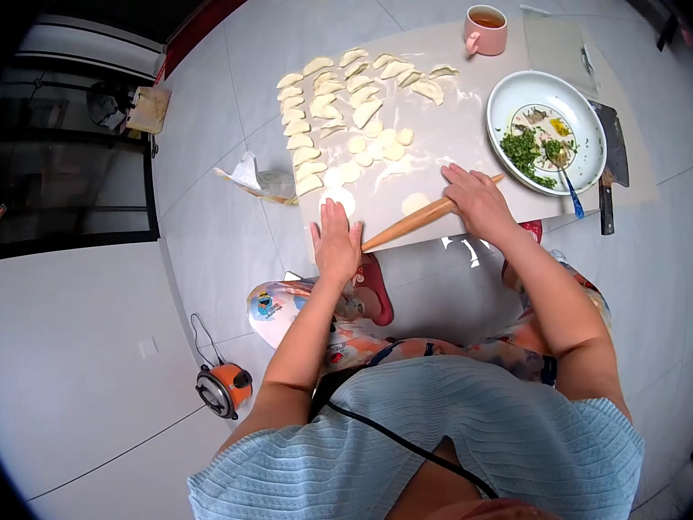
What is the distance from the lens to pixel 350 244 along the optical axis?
1.554ft

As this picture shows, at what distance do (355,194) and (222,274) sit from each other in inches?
35.24

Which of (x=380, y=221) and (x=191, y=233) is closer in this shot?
(x=380, y=221)

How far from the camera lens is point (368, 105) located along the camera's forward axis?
0.48m

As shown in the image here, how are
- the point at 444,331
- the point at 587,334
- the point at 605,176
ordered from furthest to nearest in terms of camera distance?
1. the point at 444,331
2. the point at 605,176
3. the point at 587,334

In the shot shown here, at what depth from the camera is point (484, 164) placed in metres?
0.42

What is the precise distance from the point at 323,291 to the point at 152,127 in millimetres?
1583

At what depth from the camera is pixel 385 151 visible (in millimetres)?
480

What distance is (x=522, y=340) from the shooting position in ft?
1.22

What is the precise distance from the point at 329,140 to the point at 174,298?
1295mm

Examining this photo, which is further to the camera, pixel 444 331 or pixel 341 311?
pixel 444 331

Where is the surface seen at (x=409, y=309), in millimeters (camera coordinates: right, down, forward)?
(206, 161, 847)

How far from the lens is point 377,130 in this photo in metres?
0.49

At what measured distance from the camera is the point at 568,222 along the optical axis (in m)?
0.62

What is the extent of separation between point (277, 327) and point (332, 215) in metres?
0.23

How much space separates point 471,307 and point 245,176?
78.7cm

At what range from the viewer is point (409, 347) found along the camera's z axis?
1.510 feet

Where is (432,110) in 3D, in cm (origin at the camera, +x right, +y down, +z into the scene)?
(16.3, -29.4, 44.7)

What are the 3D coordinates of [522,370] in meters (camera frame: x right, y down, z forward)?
(0.298, 0.187, 0.355)

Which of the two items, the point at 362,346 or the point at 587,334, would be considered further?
the point at 362,346

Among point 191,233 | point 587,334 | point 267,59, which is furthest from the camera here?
point 191,233

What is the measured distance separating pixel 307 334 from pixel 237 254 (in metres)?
0.81

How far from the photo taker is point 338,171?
524mm
